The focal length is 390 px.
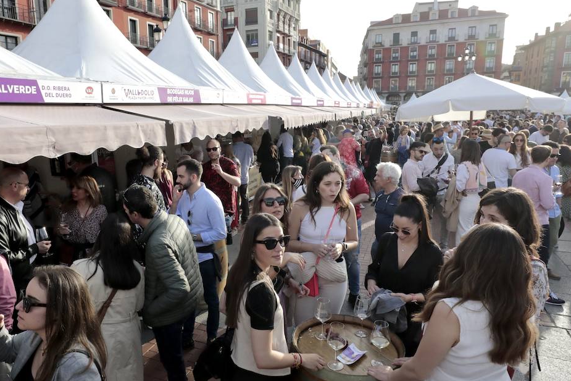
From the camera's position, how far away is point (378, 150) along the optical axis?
1101 centimetres

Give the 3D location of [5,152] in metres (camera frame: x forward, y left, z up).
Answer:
(2.69, 2.14, 0.29)

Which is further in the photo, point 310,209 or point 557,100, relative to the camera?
point 557,100

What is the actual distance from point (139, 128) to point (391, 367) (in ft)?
11.0

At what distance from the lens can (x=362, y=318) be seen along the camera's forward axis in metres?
2.61

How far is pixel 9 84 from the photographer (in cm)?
361

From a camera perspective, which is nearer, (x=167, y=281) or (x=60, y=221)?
(x=167, y=281)

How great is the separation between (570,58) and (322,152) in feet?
244

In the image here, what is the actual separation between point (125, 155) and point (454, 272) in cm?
671

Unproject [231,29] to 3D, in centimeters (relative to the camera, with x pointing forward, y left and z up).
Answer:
(4783, 693, 2010)

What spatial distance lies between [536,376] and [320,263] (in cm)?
213

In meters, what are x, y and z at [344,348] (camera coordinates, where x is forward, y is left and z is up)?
(2.40, -0.34, -0.95)

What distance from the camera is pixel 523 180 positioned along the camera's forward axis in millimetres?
4971

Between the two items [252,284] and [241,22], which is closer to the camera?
[252,284]

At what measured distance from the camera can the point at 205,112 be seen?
6369 millimetres

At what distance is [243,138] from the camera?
9.69m

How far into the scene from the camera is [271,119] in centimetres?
1003

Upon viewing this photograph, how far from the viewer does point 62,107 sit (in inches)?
169

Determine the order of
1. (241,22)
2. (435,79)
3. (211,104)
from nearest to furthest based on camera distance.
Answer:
(211,104) → (241,22) → (435,79)

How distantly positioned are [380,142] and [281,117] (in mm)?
3514

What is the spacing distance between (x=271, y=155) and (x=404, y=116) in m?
3.43

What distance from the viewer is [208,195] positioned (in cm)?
382

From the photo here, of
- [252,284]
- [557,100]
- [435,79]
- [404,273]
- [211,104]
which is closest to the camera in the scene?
[252,284]
